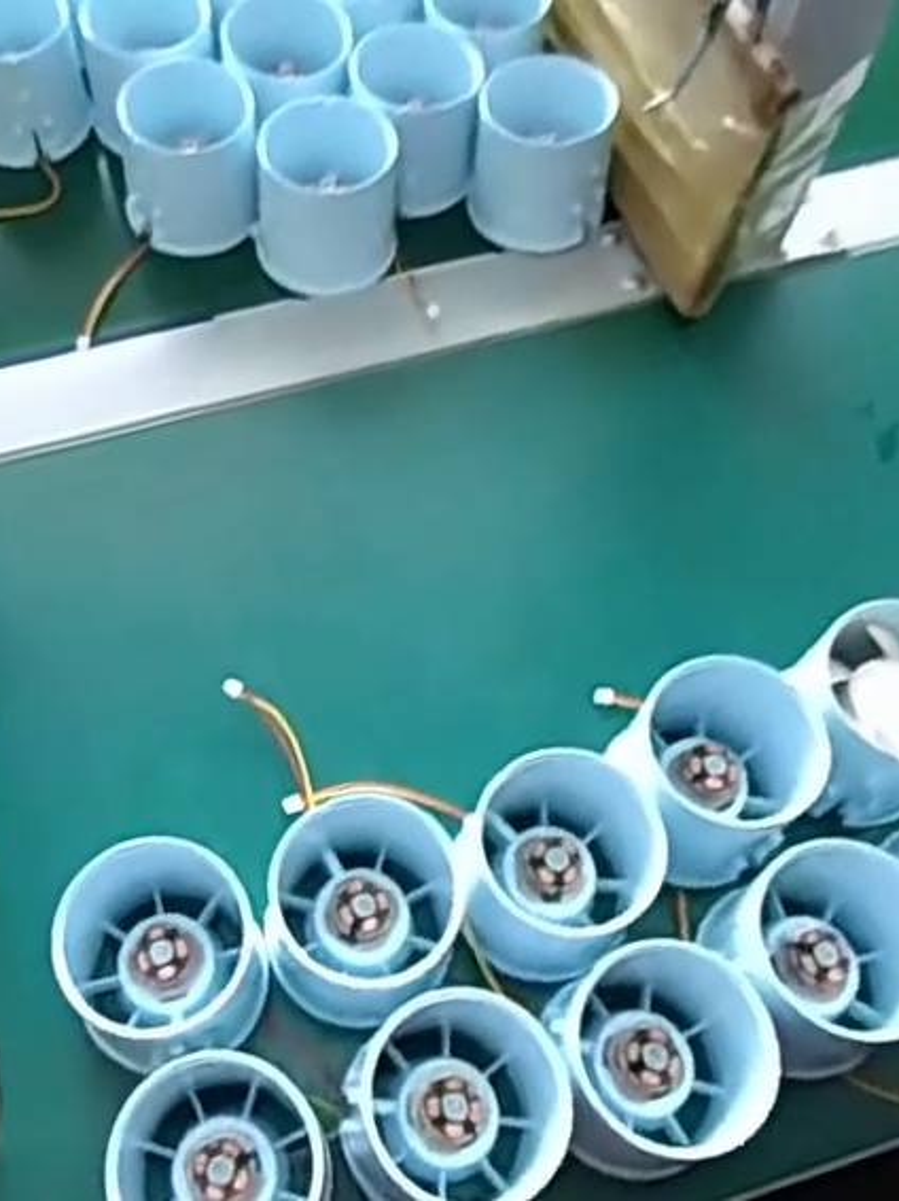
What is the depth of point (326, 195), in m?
0.453
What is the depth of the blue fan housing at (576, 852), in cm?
35.6
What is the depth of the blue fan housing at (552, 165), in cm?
49.2
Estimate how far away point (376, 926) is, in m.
0.335
